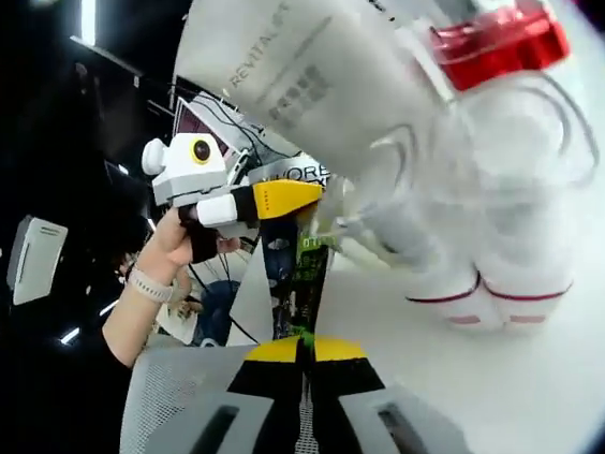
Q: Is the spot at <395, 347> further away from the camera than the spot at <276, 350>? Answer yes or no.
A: yes
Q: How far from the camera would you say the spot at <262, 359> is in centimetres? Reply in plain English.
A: The spot at <262, 359> is at a depth of 8.0 cm.
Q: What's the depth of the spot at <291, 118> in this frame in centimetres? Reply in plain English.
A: In this image, the depth of the spot at <291, 118> is roughly 6.3 cm.
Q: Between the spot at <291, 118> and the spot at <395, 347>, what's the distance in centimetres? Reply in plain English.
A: From the spot at <291, 118> to the spot at <395, 347> it is 15.0 cm.
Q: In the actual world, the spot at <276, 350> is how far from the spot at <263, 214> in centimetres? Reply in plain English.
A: The 3D distance between the spot at <276, 350> and the spot at <263, 214> comes to 9.6 cm.
